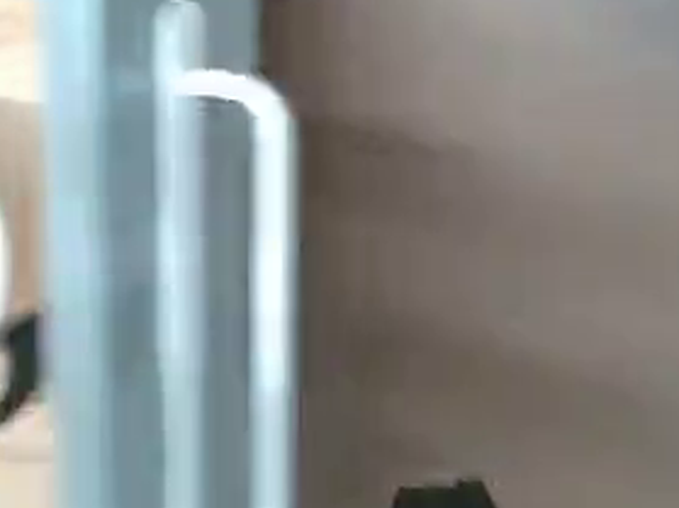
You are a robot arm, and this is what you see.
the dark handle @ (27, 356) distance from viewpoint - 34.6 centimetres
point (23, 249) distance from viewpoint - 31.1 centimetres
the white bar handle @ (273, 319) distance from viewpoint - 27.9 centimetres
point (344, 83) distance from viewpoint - 51.5 centimetres
